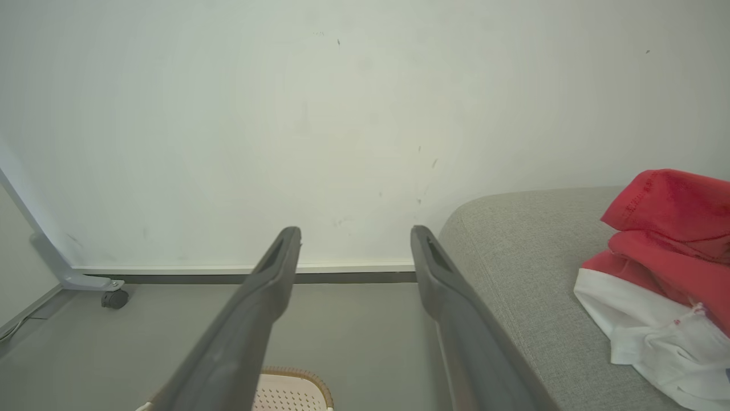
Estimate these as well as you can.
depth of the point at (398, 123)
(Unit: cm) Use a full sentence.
The camera sees the point at (398, 123) at a depth of 57 cm.

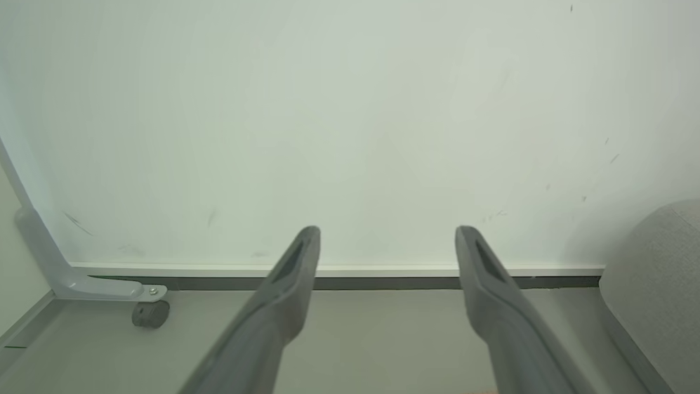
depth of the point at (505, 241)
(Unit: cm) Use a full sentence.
The camera sees the point at (505, 241) at a depth of 71 cm.

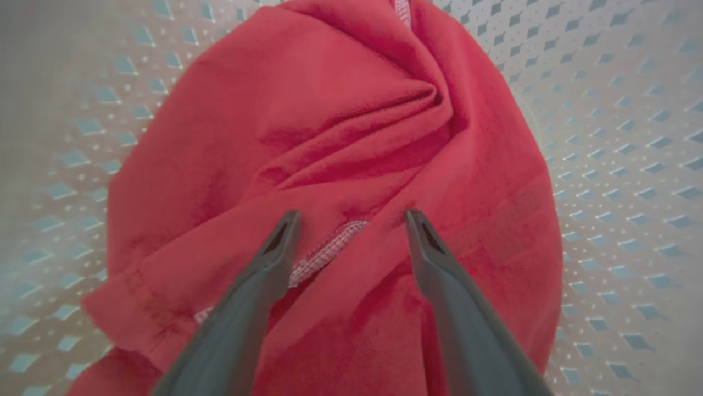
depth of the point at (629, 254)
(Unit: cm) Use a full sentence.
The camera sees the point at (629, 254) at a depth of 12 cm.

